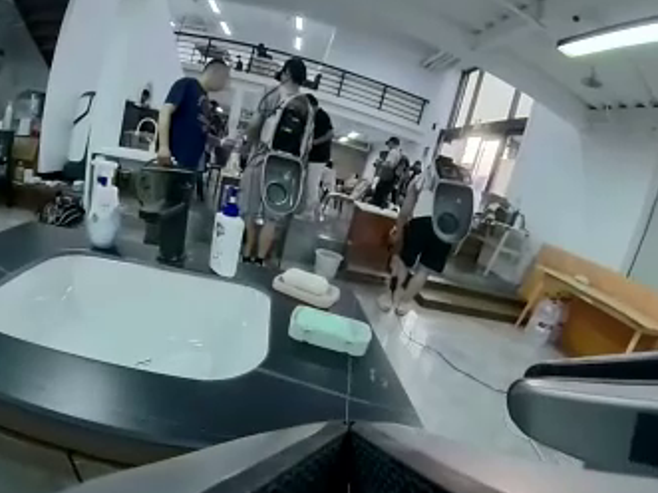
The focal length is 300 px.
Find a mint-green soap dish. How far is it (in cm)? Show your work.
Position in the image: (329, 328)
Edges: (291, 320), (367, 342)
Apparent size = √((367 - 291)² + (342 - 320)²) = 79 px
Real size ≈ 11.7 cm
Distance = focal length × real size / apparent size = 300 × 11.7 / 79 = 44.4 cm
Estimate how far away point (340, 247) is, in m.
3.337
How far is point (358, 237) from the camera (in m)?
2.978
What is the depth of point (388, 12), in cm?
240.9
